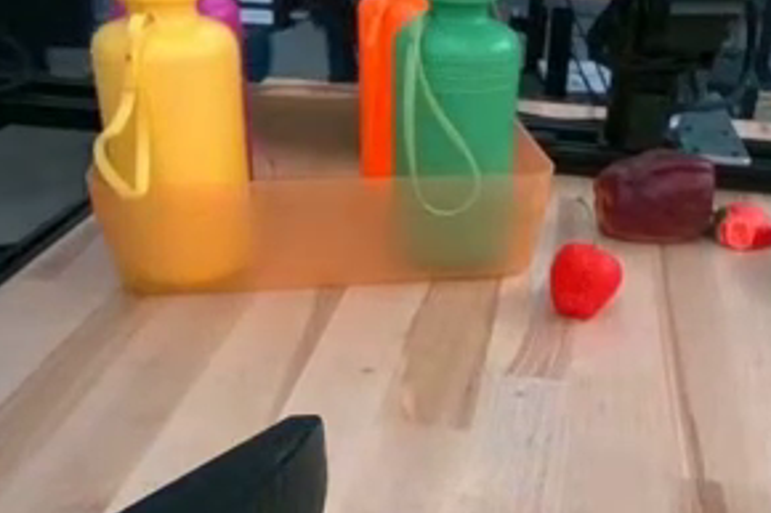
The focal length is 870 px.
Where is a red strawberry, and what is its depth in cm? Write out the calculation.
Pixel: (588, 275)
Edge pixels: (586, 245), (586, 317)
Size in the image = 317 - 245 = 72 px
Actual size: about 4.0 cm
Distance = focal length * actual size / size in the image = 870 * 4.0 / 72 = 48.3 cm
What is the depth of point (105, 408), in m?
0.39
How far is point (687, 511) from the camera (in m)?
0.35
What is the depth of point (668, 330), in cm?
47.9
